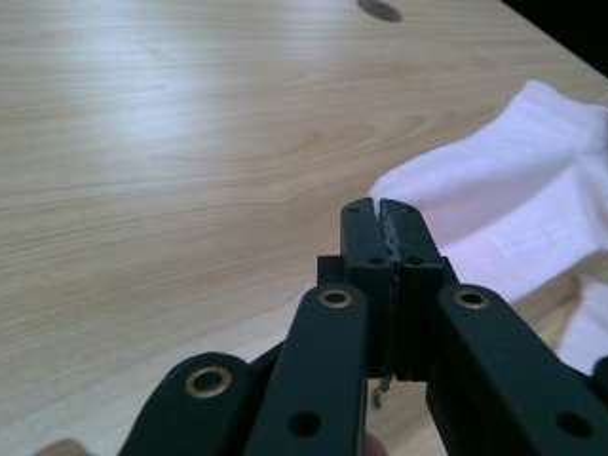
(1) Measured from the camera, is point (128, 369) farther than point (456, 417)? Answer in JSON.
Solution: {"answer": true}
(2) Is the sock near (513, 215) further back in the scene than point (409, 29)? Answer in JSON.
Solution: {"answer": false}
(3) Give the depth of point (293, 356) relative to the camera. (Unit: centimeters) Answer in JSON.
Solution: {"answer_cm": 5.9}
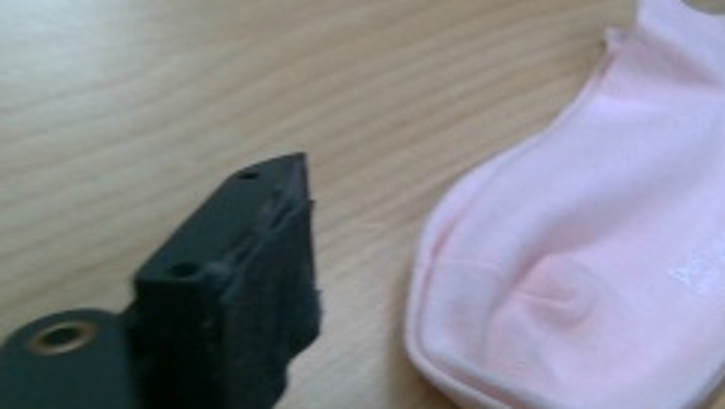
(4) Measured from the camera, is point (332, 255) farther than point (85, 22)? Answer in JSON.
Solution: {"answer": false}
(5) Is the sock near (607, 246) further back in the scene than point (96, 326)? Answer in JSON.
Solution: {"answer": true}
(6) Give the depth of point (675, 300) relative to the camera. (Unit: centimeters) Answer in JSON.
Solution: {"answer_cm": 14.9}
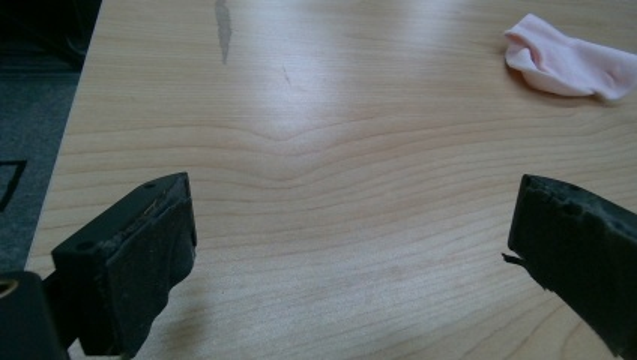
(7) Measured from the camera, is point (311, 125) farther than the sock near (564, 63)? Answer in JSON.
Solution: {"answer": false}
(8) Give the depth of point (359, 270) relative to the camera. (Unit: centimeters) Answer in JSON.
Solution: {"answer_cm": 12.3}
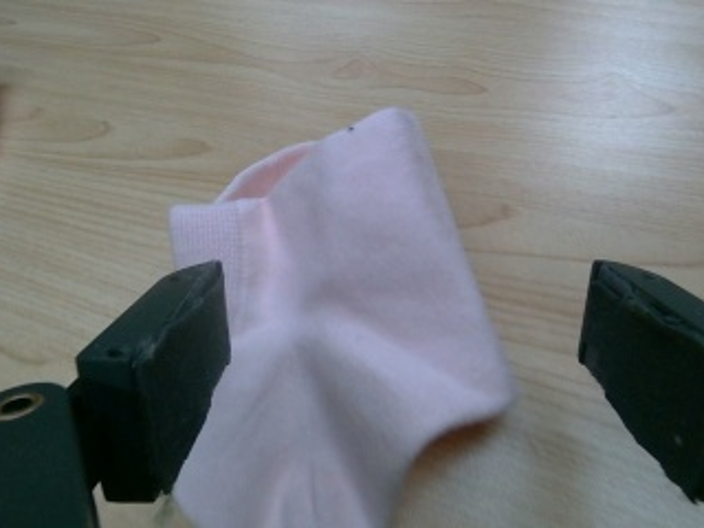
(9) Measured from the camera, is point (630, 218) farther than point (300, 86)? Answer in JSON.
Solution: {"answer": false}
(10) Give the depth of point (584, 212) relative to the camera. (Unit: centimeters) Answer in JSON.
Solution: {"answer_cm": 14.9}
